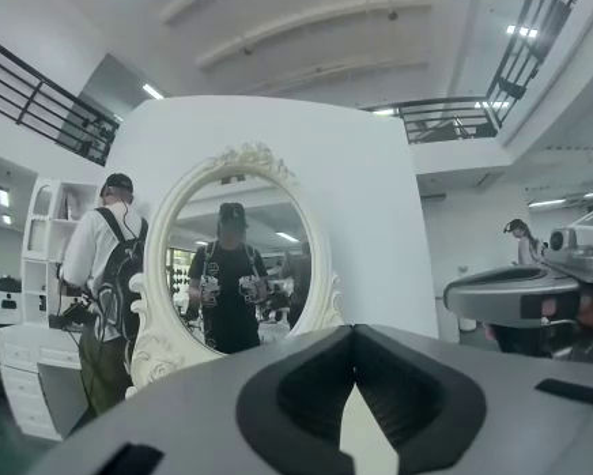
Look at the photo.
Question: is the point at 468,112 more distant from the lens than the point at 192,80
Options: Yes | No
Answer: No

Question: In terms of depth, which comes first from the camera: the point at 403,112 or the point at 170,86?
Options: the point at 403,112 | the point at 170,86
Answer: the point at 403,112

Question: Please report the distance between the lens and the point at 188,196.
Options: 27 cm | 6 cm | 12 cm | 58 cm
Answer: 58 cm

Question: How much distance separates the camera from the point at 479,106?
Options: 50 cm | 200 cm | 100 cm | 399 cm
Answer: 200 cm

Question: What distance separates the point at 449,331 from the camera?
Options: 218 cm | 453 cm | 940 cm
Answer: 218 cm

